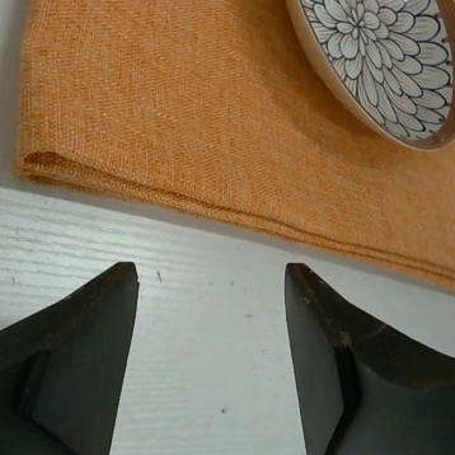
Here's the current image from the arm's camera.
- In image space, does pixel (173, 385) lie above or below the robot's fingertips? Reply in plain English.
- In the 2D image, pixel (173, 385) is below the robot's fingertips.
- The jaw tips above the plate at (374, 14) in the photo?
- No.
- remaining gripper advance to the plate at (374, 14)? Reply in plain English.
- I'd say 27 centimetres.
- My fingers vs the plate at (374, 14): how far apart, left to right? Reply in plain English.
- 11 centimetres to the right, approximately.
